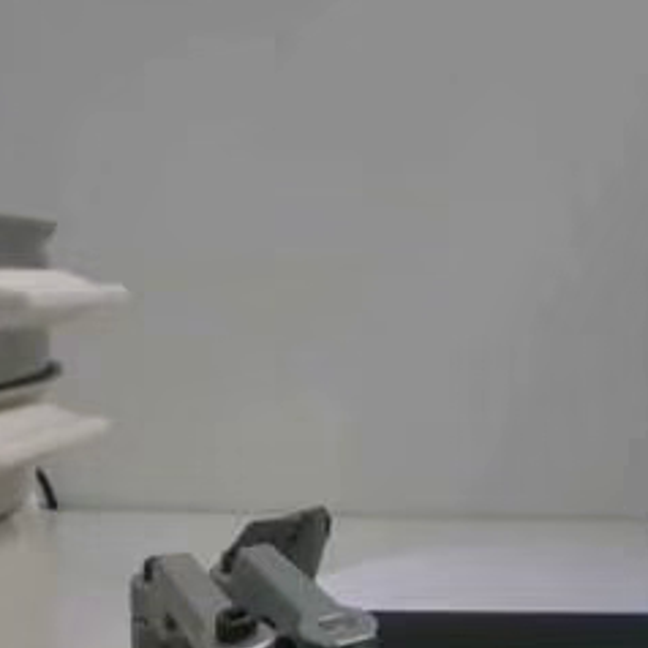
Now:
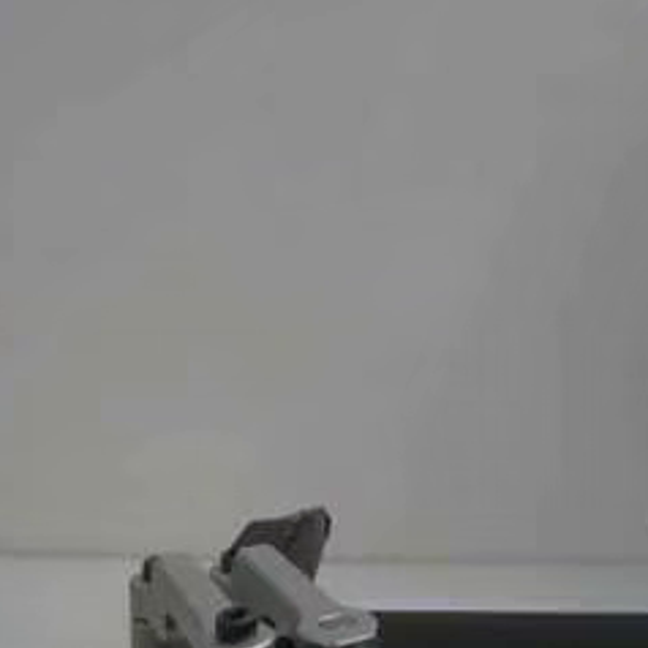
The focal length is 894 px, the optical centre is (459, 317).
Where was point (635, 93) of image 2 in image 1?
out of view
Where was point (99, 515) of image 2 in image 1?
[216, 473]
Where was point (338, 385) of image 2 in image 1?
[432, 351]
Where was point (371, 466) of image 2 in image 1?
[463, 428]
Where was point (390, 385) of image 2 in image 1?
[480, 350]
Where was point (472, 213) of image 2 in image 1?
[555, 186]
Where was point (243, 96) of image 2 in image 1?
[337, 81]
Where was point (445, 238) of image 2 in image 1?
[529, 210]
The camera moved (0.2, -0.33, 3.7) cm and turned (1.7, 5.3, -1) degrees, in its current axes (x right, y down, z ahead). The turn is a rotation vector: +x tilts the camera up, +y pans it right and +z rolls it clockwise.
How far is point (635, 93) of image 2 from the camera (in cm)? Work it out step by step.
Same point in image 1: out of view, so can't triangulate
Estimated depth ≈ 71.0 cm
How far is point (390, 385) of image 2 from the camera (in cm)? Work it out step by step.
Same point in image 1: (480, 350)
Lens distortion: small
Without the rotation = (480, 350) rotated by (-1.7, -5.3, 1) degrees = (396, 376)
Parallax in y = 376 − 385 = -9 px, too small to triangulate
Estimated depth ≈ 69.1 cm
